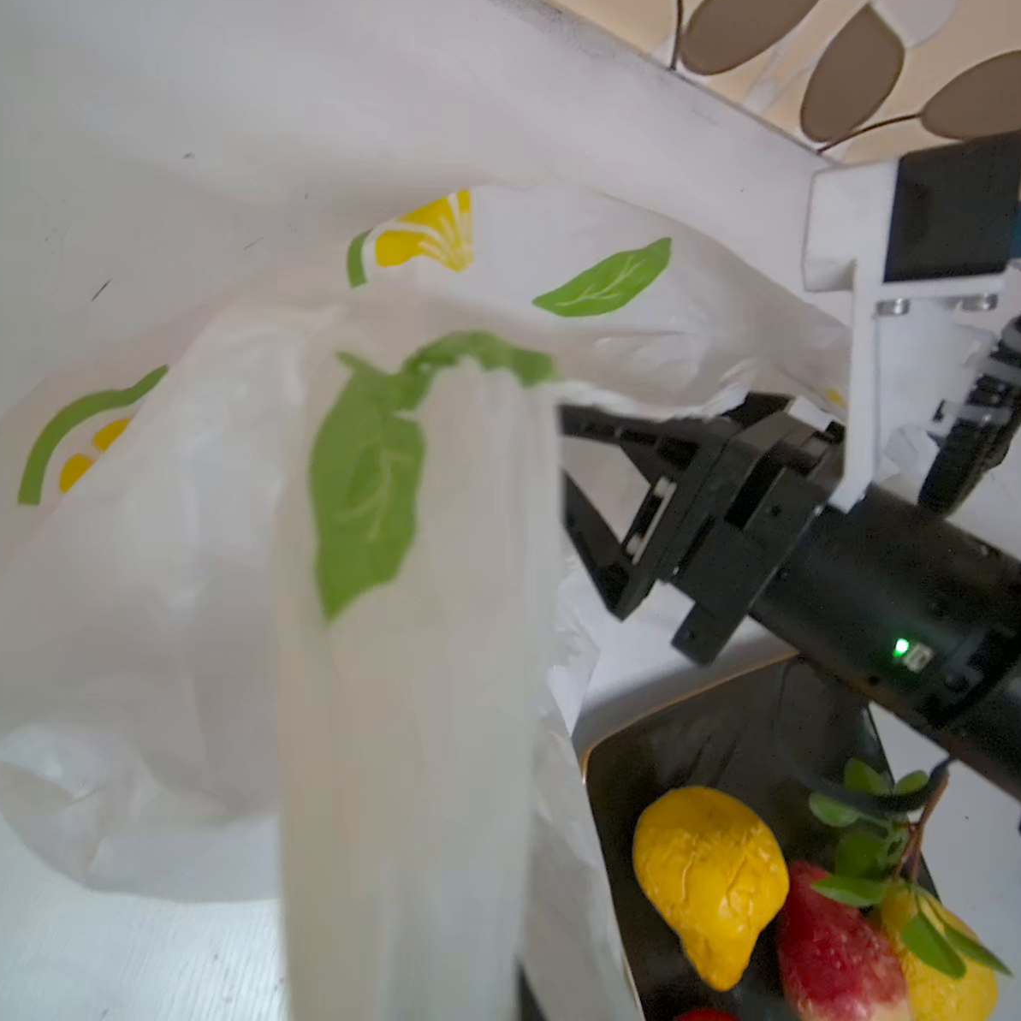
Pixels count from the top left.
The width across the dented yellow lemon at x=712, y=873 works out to 0.061 metres.
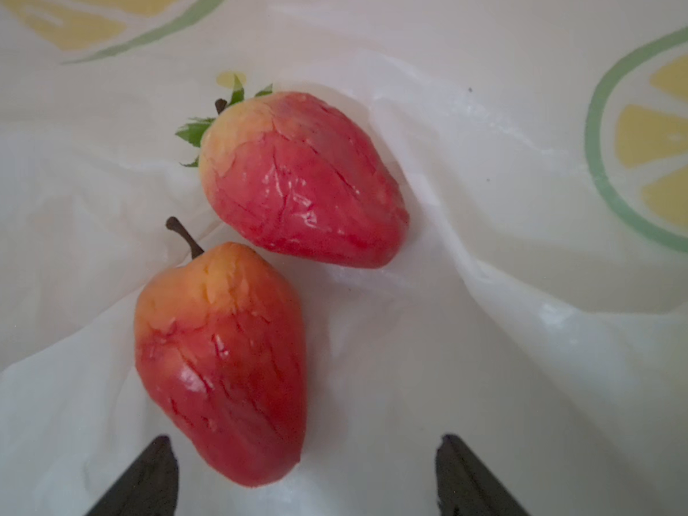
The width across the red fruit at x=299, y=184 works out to 0.069 metres.
